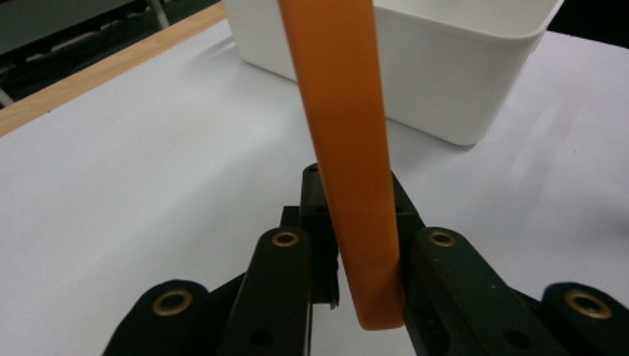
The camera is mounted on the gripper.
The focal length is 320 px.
| spatial distance the case at column 349, row 141 to the spot at pixel column 37, row 203 | 29 cm |
| depth at the bin at column 445, row 67 | 21 cm |
| the case at column 349, row 141 camera distance | 6 cm |
| depth at the spot at pixel column 402, row 264 | 8 cm |
| the spot at pixel column 160, row 119 observed depth | 31 cm |
| camera depth of the spot at pixel column 539, row 104 | 28 cm |
